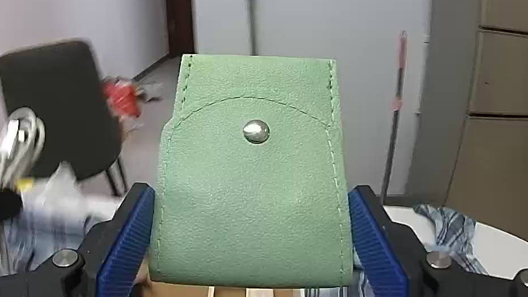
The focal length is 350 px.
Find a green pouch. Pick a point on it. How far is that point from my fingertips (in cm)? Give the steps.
Where the fingertips would meet: pixel (250, 194), depth ≈ 12.9 cm
Green pouch: pixel (244, 212), depth ≈ 11.4 cm
Forward = object depth - fingertip depth = 11.4 - 12.9 = -1.5 cm
Right of the fingertips ≈ -0.2 cm
Down from the fingertips ≈ 0.2 cm
Total distance = √(forward² + right² + down²) = √((-1.5)² + (-0.2)² + 0.2²) = 1.5 cm
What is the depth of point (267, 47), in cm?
138.1
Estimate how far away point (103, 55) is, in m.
2.878
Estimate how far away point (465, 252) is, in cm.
35.0
